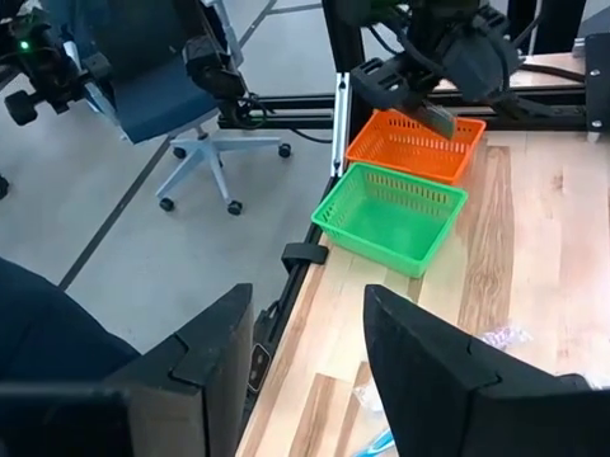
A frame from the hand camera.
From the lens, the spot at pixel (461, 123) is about 0.6 metres away.
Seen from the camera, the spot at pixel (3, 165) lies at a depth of 2.6 metres.
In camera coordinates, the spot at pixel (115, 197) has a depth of 2.2 metres.
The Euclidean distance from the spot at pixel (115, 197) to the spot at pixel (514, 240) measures 2.1 metres.
